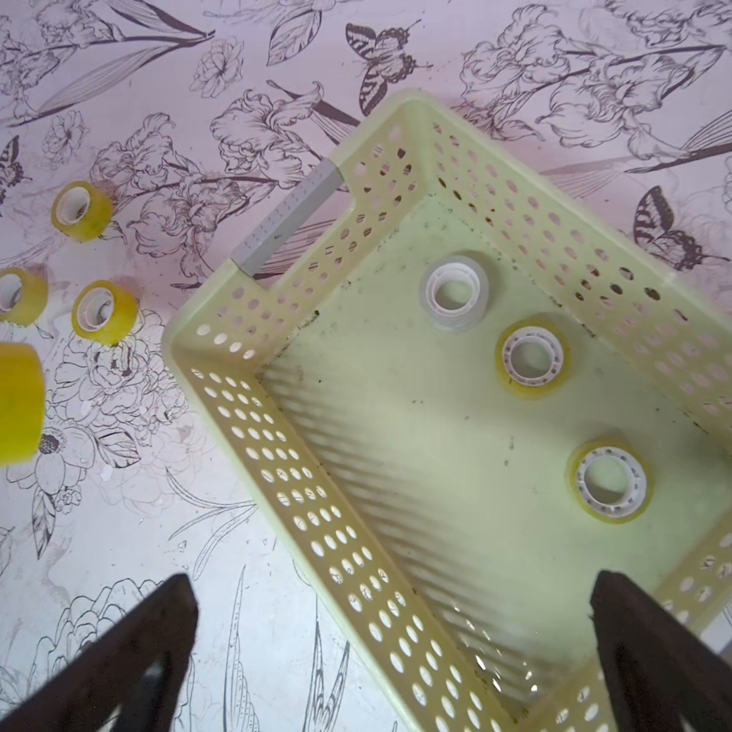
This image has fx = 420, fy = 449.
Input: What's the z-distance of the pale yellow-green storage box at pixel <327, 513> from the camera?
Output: Around 247 mm.
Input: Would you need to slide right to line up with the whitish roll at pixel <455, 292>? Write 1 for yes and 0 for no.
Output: 1
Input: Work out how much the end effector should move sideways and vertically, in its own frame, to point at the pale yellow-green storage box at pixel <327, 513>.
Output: Left by 42 mm, down by 96 mm.
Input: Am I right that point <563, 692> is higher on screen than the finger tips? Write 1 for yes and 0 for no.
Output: 0.
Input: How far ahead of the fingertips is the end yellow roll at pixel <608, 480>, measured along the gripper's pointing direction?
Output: Around 132 mm.
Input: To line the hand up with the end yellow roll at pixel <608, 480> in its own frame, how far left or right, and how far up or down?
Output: Right by 126 mm, down by 81 mm.
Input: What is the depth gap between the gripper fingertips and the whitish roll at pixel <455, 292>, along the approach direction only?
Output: Around 218 mm.
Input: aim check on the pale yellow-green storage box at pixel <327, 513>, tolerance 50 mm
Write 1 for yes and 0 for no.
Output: 0
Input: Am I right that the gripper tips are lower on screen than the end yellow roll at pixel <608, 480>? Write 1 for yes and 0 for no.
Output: 1.
